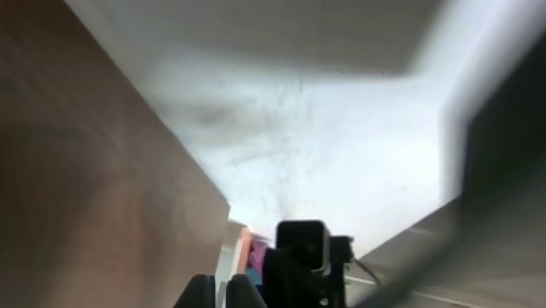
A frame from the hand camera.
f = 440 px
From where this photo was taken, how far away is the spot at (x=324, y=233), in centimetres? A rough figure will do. 36 cm
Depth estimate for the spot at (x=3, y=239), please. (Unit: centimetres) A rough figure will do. 25 cm
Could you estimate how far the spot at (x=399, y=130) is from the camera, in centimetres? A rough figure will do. 46 cm
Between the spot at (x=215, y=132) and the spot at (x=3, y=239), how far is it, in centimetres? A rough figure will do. 30 cm
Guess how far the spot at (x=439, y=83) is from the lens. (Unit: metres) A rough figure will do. 0.36 m
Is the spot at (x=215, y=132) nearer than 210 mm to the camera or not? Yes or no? No
